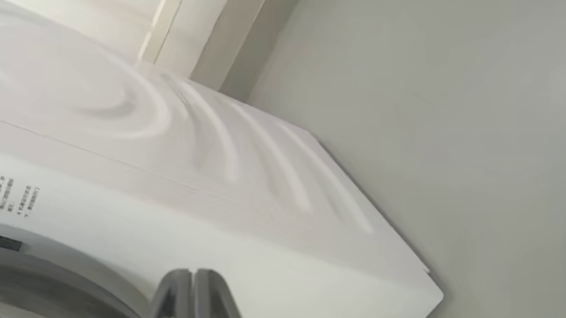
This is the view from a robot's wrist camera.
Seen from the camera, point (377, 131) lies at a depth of 859 millimeters.
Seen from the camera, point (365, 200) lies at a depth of 772 millimeters.
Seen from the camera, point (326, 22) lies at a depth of 1124 millimeters.
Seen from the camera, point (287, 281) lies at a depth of 514 millimeters.
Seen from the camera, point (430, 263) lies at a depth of 665 millimeters.
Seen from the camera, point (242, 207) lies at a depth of 515 millimeters.
